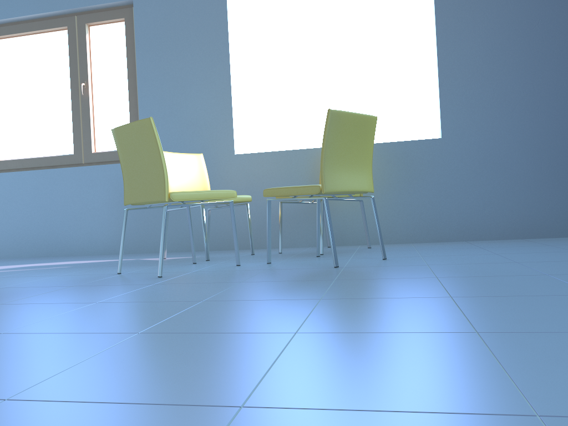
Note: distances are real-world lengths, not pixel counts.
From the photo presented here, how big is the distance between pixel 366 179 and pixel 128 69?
7.97 ft

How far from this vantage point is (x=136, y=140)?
7.29 ft

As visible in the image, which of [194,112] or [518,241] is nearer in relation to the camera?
[518,241]

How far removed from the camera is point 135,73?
12.7 feet

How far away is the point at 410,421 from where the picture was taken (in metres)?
0.56

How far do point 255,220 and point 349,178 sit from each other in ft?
4.79

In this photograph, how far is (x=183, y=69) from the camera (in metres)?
3.74

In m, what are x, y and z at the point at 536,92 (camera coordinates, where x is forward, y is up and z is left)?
(3.24, 0.79, -1.66)

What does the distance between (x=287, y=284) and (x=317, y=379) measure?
1.01 m

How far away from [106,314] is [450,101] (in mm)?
2782

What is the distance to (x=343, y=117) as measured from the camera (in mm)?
2204

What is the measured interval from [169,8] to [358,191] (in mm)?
2389

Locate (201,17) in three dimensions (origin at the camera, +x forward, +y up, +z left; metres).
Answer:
(3.71, 1.47, 0.62)

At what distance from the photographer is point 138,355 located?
902 mm

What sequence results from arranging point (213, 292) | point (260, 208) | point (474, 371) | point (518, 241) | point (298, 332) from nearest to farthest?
point (474, 371) → point (298, 332) → point (213, 292) → point (518, 241) → point (260, 208)

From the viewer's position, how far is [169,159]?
3187mm

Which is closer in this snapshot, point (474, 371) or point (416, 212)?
point (474, 371)

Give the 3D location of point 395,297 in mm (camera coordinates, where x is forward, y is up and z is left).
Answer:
(1358, -234, -307)

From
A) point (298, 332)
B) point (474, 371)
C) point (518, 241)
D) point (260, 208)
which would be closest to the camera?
point (474, 371)

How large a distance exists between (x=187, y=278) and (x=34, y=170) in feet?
8.58

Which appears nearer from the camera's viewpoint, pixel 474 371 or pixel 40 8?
pixel 474 371

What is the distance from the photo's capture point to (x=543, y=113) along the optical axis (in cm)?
323

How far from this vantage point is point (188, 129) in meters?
3.74
